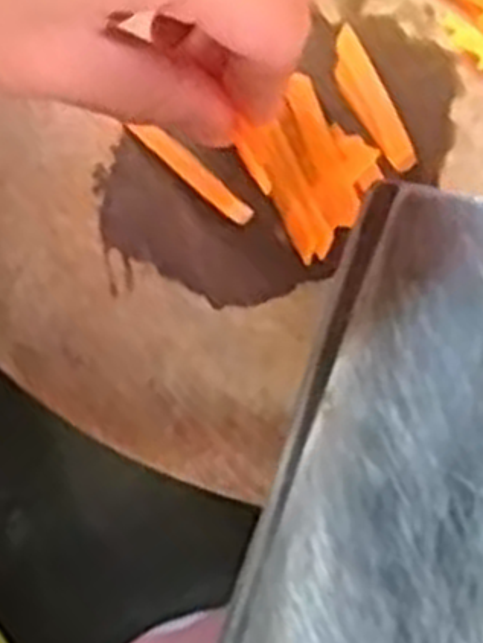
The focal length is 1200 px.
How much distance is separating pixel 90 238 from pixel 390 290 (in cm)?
9.0

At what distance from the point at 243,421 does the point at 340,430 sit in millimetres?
43

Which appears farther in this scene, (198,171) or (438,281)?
(198,171)

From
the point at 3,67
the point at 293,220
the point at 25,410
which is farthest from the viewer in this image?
the point at 25,410

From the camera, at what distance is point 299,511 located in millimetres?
301

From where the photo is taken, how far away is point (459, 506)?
0.878ft

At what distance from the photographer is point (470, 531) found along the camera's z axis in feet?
0.867

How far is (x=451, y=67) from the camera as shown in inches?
13.41

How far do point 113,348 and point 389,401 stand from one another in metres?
0.084

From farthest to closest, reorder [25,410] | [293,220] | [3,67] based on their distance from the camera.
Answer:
1. [25,410]
2. [293,220]
3. [3,67]

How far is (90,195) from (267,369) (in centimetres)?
6.9

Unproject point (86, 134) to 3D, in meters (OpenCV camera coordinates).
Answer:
(-0.044, -0.053, 0.337)

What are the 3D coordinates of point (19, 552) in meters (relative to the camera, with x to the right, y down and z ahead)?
(-0.145, 0.148, 0.801)

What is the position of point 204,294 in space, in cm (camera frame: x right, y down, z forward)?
(-1.0, -0.8, 33.4)

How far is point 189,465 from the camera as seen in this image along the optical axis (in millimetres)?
330

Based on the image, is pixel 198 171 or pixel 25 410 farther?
pixel 25 410

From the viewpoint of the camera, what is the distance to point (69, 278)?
0.333 meters

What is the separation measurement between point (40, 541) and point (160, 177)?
51.0 cm

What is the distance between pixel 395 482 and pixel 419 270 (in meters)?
0.050

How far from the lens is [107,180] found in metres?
0.336

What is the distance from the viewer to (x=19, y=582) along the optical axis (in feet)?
2.614

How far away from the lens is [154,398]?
13.02 inches
